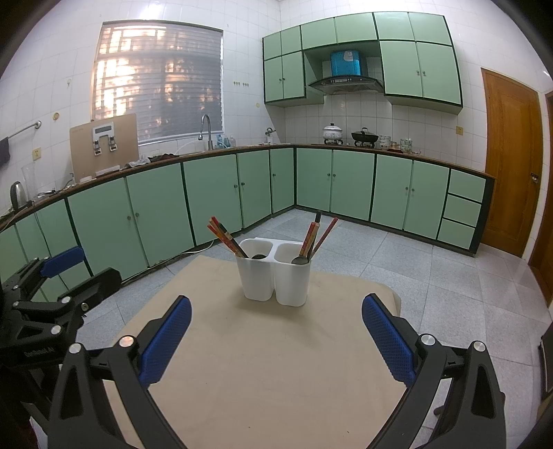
Prompt: How far would I have to move to get from pixel (444, 171) to pixel (252, 137) in a straight line, in feet? Just the number.
Response: 7.1

Prompt: Nearer to camera: pixel (252, 137), or pixel (436, 105)?
Response: pixel (436, 105)

Prompt: How much more distant from the viewpoint is pixel (291, 211) than pixel (444, 171), in feet? Just the number.
Response: 3.9

Prompt: How far back from the lens is pixel (172, 273), in feet? Just the number.
Response: 4.6

